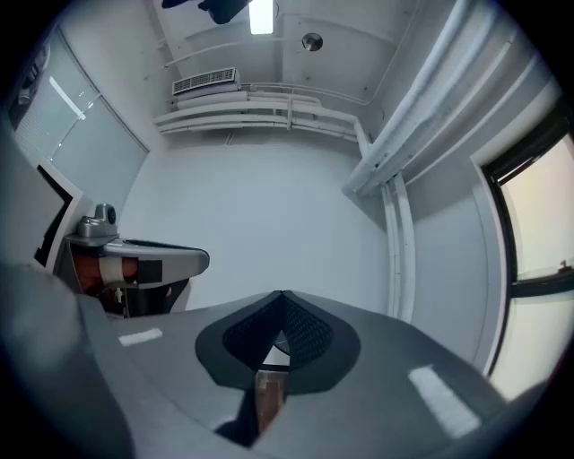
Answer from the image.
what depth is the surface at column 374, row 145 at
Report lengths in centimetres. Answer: 81.8 cm
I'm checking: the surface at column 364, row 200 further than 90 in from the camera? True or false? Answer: false
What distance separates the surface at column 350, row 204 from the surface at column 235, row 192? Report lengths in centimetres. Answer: 126.2 cm
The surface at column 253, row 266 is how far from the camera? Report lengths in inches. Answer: 47.3 in
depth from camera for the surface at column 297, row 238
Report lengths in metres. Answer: 1.284 m
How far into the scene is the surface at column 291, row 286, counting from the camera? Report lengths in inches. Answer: 45.9 in
